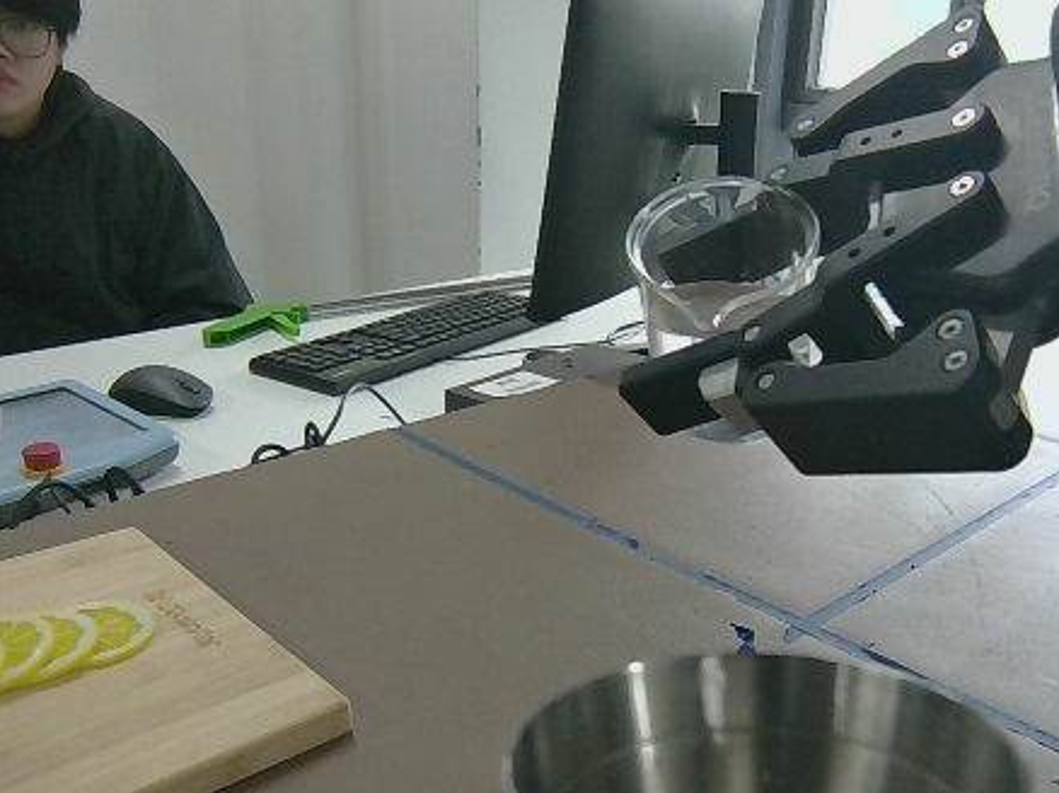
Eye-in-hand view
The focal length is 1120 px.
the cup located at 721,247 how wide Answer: around 4.7 centimetres
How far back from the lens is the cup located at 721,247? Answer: around 28.1 centimetres
